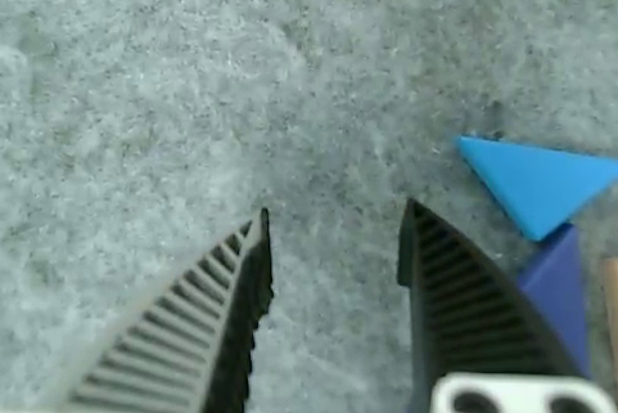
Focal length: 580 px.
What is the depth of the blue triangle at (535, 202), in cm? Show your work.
Actual span ≈ 2.4 cm
Endpoints: (530, 238), (544, 149)
Span in pixels = sqrt((544 - 530)^2 + (238 - 149)^2) = 90 px
Depth = focal length * actual span / span in pixels = 580 * 2.4 / 90 = 15.5 cm
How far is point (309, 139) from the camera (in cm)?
16.0
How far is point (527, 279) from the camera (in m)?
0.148
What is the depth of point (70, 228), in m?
0.153
